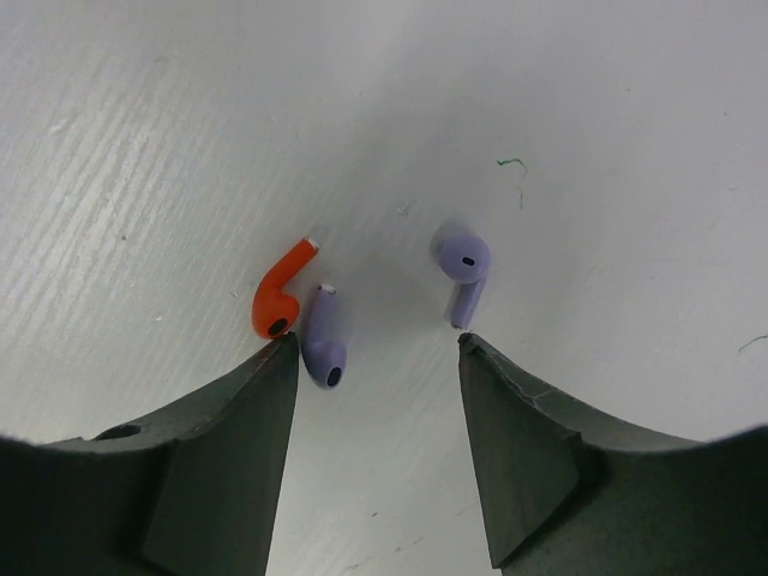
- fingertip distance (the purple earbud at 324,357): 1.8 centimeters
